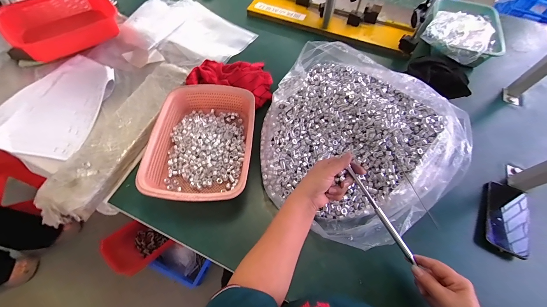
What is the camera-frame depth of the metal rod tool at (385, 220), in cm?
42.7
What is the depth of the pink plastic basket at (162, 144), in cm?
54.6
